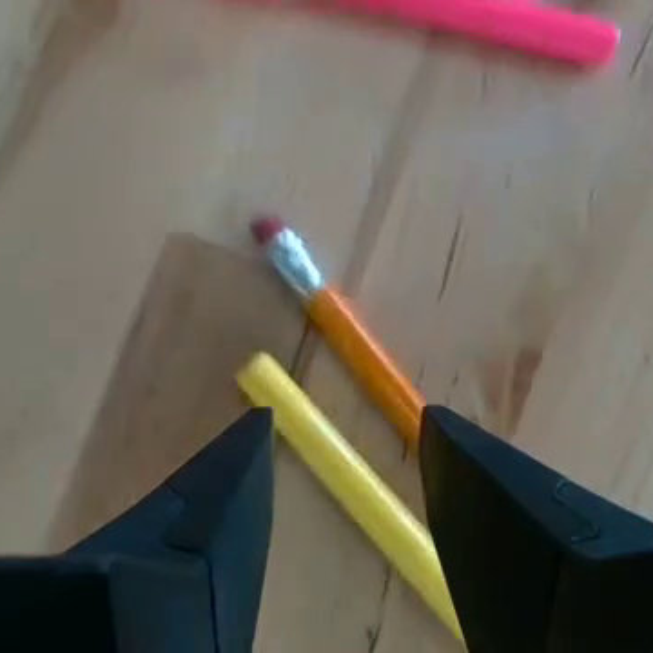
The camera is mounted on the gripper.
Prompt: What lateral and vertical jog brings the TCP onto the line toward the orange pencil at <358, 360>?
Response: Slide 0.2 in to the right and 0.2 in up.

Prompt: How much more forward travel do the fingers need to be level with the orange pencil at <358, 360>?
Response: Looks like 0.8 in.

